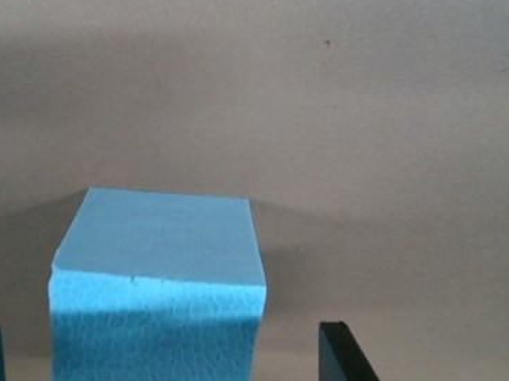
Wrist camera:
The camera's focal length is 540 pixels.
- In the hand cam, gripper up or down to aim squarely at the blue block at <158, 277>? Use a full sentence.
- To point right at the blue block at <158, 277>, the image-frame shift for the gripper is up.
